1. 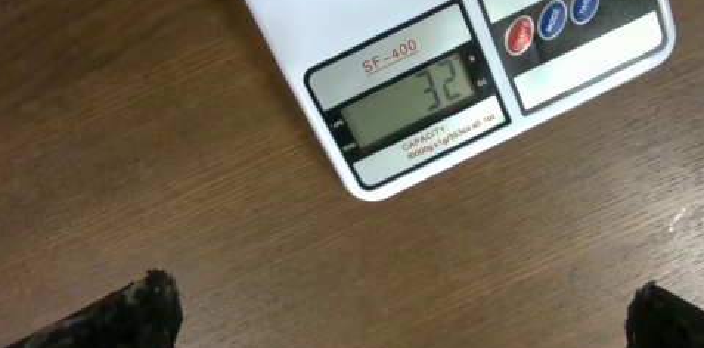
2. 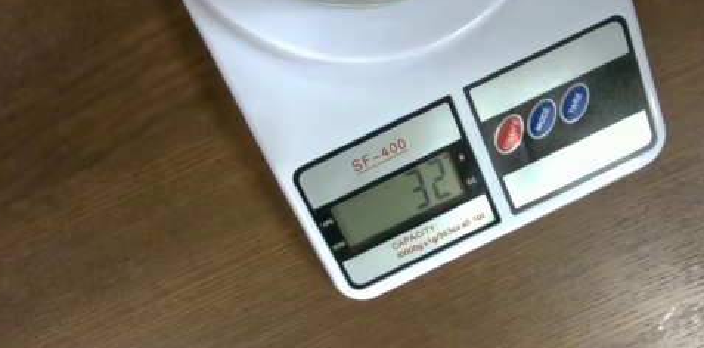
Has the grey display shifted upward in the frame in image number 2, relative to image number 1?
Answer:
no
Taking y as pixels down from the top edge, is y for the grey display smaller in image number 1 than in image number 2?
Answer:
yes
